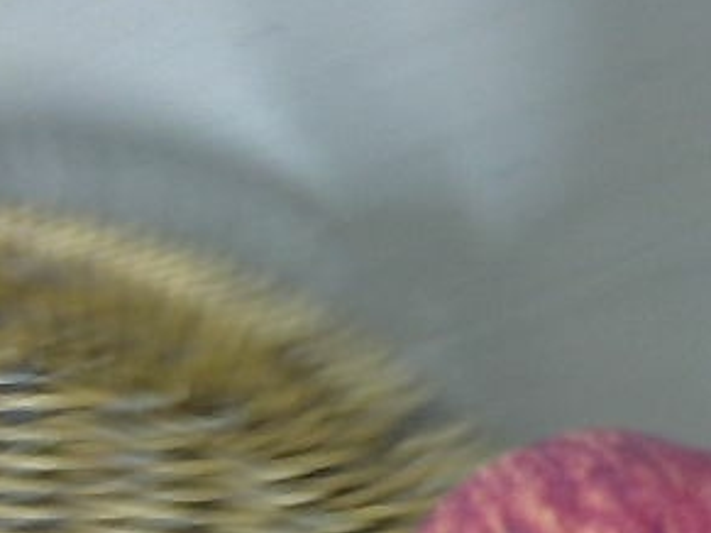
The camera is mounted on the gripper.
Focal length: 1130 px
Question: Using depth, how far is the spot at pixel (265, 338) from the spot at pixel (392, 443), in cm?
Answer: 3.3 cm.

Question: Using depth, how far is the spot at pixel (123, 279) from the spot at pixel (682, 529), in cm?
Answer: 12.8 cm.

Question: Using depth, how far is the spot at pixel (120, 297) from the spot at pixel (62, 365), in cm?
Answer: 3.4 cm.

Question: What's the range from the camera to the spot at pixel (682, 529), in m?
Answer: 0.104 m.

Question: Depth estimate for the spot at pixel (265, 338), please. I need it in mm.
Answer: 216 mm.

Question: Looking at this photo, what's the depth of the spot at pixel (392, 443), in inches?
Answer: 8.8 in.

